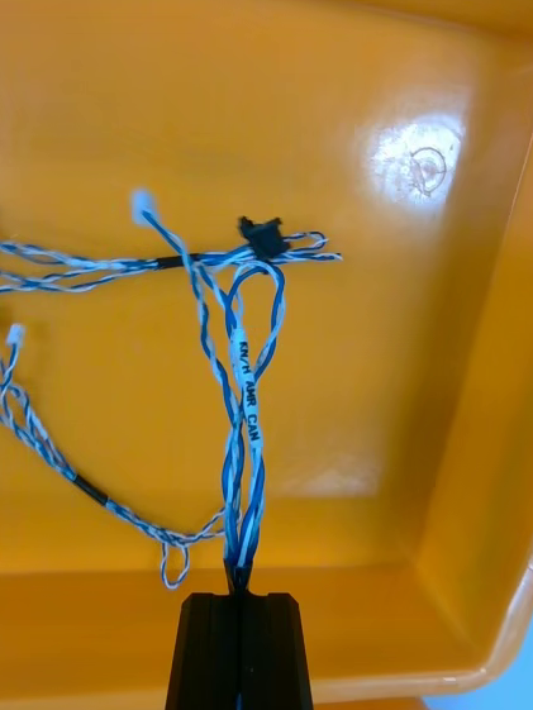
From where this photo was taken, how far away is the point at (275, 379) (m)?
0.235m
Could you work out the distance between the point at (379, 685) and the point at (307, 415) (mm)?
126mm
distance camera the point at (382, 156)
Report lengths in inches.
8.4in
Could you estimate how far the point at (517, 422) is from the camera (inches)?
8.9in
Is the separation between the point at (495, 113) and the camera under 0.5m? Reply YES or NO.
YES
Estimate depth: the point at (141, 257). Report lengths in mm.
204mm
